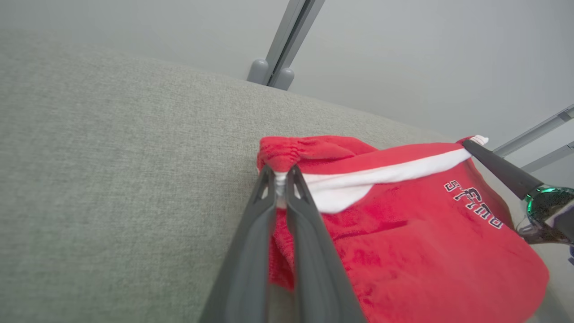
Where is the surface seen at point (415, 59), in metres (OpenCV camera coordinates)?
(0.333, -0.244, 0.551)

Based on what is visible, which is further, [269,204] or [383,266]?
[383,266]

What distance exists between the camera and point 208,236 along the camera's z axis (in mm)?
122

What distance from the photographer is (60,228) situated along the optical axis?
98 mm

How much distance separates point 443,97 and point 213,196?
79.0cm

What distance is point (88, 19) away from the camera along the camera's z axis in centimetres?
38.6

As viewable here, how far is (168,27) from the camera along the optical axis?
422 mm

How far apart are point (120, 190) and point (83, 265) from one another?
0.039 meters

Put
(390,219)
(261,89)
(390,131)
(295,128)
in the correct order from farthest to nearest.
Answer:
(390,131), (261,89), (295,128), (390,219)

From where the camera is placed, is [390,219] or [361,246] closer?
[361,246]

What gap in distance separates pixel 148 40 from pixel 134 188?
1.468 ft

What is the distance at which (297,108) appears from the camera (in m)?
0.249

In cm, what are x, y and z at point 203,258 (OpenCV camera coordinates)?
(-4.4, 5.5, 11.5)

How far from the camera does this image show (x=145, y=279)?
0.100 m

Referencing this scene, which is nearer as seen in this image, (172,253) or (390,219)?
(172,253)

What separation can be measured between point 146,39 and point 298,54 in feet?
1.061

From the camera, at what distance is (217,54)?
48.2cm

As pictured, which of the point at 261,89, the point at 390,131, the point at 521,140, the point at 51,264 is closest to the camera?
the point at 51,264

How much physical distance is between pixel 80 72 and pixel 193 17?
0.327 meters

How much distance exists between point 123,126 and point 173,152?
0.123 feet

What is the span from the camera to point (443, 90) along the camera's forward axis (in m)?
0.652

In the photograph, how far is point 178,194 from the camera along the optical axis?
130mm

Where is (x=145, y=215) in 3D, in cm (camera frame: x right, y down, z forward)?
(-7.6, 3.3, 11.6)
